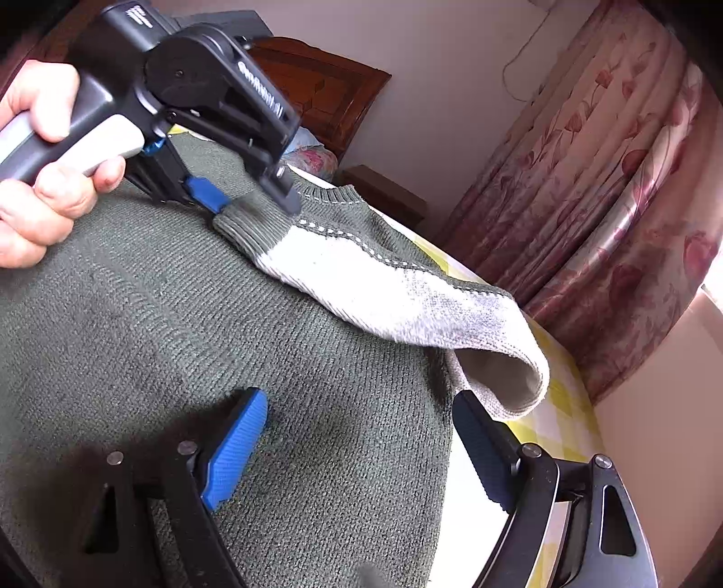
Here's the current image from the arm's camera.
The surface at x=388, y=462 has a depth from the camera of 0.118 m.
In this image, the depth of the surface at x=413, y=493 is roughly 0.111 m.
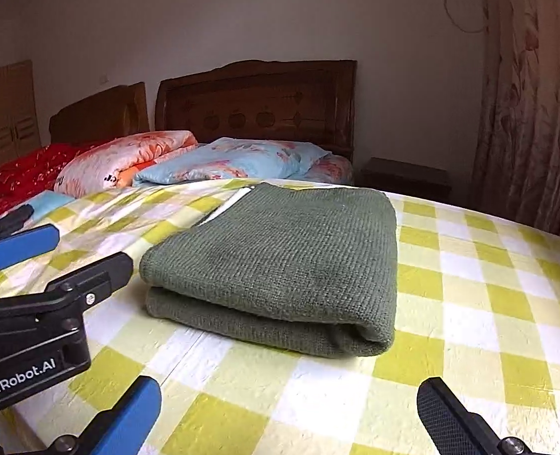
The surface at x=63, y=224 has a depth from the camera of 0.525 m.
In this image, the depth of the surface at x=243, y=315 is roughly 0.225 m.
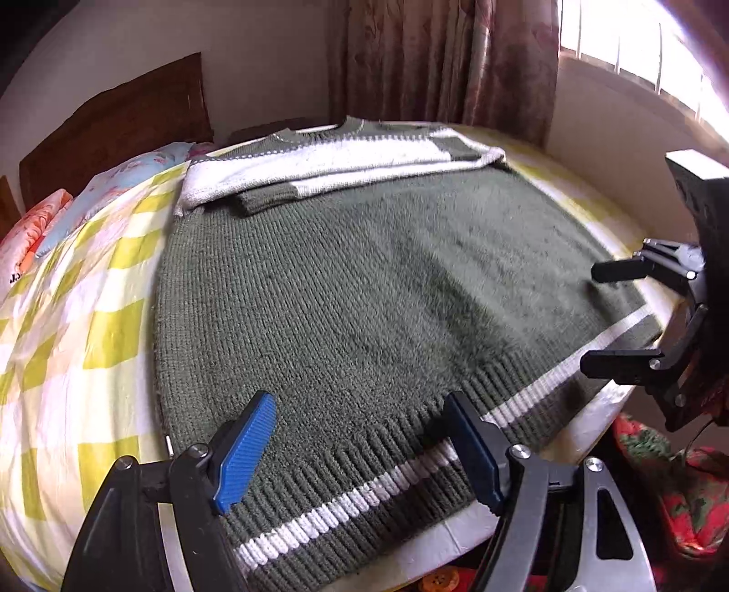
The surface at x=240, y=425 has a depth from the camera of 0.087 m.
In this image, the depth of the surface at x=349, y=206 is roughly 0.211 m.
